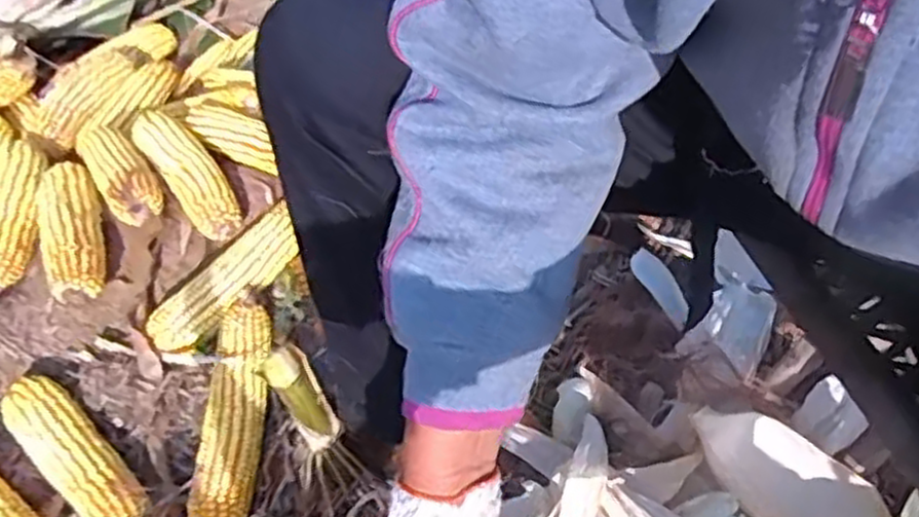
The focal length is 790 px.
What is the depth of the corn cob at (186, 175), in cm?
87.6
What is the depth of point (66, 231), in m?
0.792
